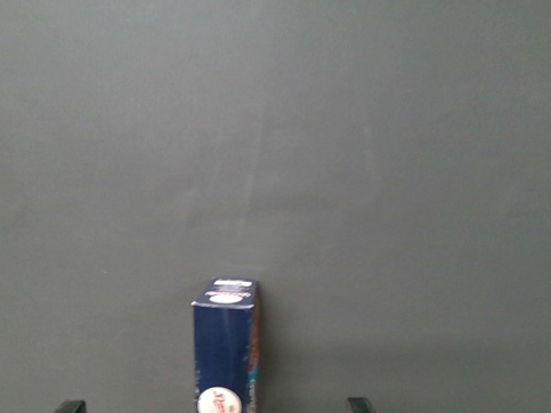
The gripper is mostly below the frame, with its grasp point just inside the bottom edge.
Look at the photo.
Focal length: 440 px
gripper approach distance the box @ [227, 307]:
12.2 cm.
